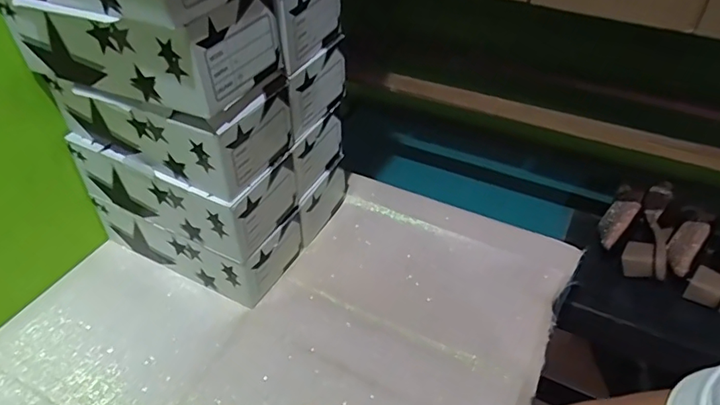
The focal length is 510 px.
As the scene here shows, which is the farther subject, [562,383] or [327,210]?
[562,383]

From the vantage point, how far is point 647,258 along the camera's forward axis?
825mm

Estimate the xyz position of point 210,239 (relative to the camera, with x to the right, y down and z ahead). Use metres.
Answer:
(-0.178, 0.044, 0.606)

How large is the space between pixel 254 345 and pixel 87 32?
1.288 ft

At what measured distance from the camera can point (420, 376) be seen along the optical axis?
60.2 centimetres

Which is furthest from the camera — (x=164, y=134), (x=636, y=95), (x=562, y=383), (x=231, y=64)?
(x=562, y=383)

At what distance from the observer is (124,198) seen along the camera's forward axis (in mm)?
659

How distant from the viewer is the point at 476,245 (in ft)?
2.45

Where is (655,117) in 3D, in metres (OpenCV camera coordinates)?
(0.528, -0.152, 0.910)

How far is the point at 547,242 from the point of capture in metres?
0.75

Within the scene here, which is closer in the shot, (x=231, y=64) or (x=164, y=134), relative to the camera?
(x=231, y=64)

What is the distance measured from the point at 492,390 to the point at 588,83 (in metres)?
0.58

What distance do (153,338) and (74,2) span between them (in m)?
0.40

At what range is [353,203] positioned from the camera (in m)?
0.82

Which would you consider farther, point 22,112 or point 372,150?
point 372,150

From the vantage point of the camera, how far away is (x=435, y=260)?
29.21 inches

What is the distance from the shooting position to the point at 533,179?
3.629 ft

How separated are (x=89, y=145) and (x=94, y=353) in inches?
10.14

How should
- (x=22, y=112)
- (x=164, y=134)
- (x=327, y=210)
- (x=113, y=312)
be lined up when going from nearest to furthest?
(x=164, y=134)
(x=22, y=112)
(x=113, y=312)
(x=327, y=210)

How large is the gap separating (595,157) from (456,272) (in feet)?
1.83

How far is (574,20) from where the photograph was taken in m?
0.70

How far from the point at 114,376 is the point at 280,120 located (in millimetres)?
363

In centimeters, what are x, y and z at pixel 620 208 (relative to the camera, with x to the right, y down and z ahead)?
(44.9, 1.1, 87.7)
